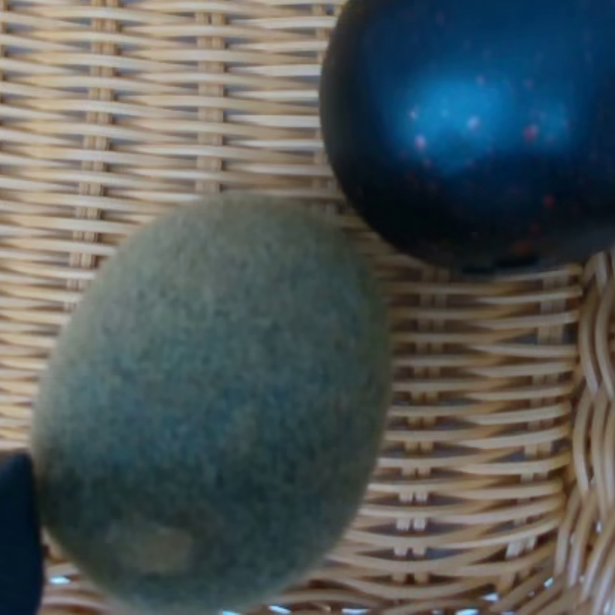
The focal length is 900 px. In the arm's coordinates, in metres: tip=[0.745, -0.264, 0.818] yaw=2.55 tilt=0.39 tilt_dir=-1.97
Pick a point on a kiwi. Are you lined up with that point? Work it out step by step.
Kiwi: pixel (217, 382)
Where the gripper would land: (353, 484)
Error right in the picture ~ -0.017 m
Error up in the picture ~ 0.015 m
Picture right, in the arm's axes = (cos(yaw), sin(yaw)) = (cos(2.55), sin(2.55)) = (-0.830, 0.558)
Picture up, in the arm's axes = (-sin(yaw), cos(yaw)) = (-0.558, -0.830)
Move = error right * picture right + error up * picture up = -0.017 * (-0.830, 0.558) + 0.015 * (-0.558, -0.830) = (0.006, -0.022) m
Target = tip + move = (0.745, -0.264) + (0.006, -0.022) = (0.751, -0.286) m
Length of the move = sqrt(0.006**2 + (-0.022)**2) = 0.023 m
Lined up (within 0.02 m)? 0.023 >= 0.02, so no
